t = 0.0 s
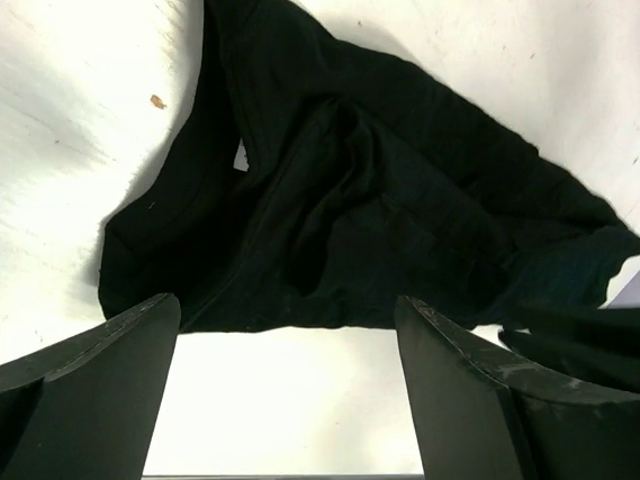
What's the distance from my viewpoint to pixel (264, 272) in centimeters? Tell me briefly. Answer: The range from the camera to pixel (264, 272) is 23.6 centimetres.
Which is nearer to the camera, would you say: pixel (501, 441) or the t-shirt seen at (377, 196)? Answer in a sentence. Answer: Between pixel (501, 441) and the t-shirt seen at (377, 196), the one that comes first in depth is pixel (501, 441).
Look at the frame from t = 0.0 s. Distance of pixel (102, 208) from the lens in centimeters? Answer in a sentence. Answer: From where the picture was taken, pixel (102, 208) is about 18.3 centimetres away.
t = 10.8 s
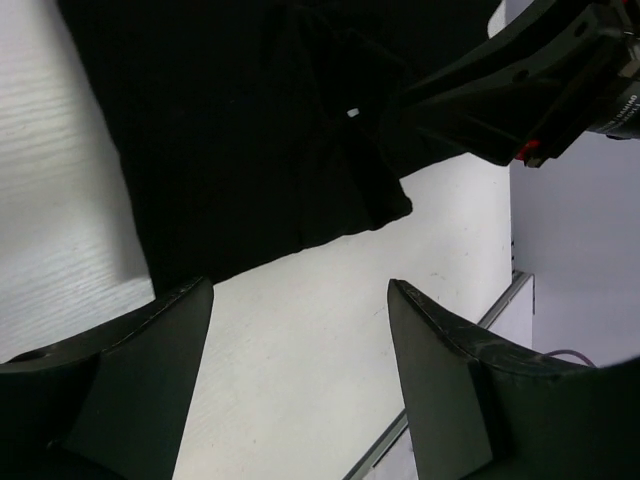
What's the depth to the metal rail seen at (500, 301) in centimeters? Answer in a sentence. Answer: By my estimate, the metal rail seen at (500, 301) is 66.2 centimetres from the camera.
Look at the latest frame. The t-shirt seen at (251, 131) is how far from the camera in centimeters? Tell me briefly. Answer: The depth of the t-shirt seen at (251, 131) is 23.8 centimetres.
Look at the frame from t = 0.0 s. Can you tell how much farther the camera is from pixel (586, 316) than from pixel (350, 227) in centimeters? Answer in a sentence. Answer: With pixel (350, 227) set to zero depth, pixel (586, 316) sits at 4.2 centimetres.
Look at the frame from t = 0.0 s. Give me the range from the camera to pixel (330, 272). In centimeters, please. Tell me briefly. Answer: Looking through the camera, pixel (330, 272) is about 23.2 centimetres away.
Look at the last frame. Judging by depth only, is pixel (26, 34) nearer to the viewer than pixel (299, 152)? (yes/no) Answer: yes
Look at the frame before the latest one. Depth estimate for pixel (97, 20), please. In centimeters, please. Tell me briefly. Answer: The range from the camera to pixel (97, 20) is 15.0 centimetres.
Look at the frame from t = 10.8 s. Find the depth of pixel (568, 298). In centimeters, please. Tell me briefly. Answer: The distance between the lens and pixel (568, 298) is 71.0 centimetres.
